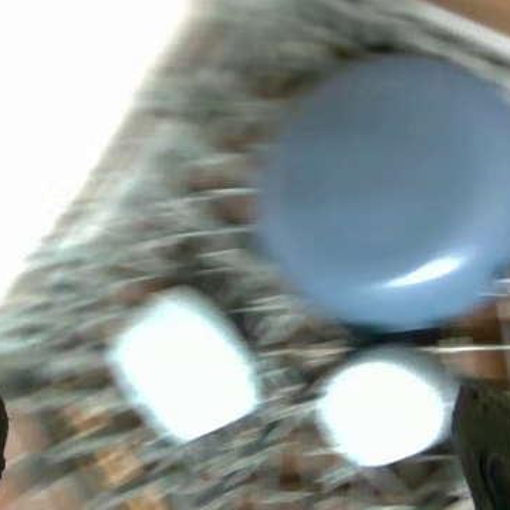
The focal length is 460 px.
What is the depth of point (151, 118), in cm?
43.4
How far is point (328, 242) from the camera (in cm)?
30.3
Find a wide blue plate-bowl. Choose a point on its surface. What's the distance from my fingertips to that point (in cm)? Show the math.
Where the fingertips would meet: at (217, 421), depth ~ 9.5 cm
Wide blue plate-bowl: at (398, 213), depth ~ 29.2 cm
Forward = object depth - fingertip depth = 29.2 - 9.5 = 19.7 cm
Right of the fingertips ~ 11.4 cm
Down from the fingertips ~ -5.9 cm
Total distance = sqrt(forward**2 + right**2 + down**2) = sqrt(19.7**2 + 11.4**2 + (-5.9)**2) = 23.5 cm
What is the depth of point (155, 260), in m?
0.46
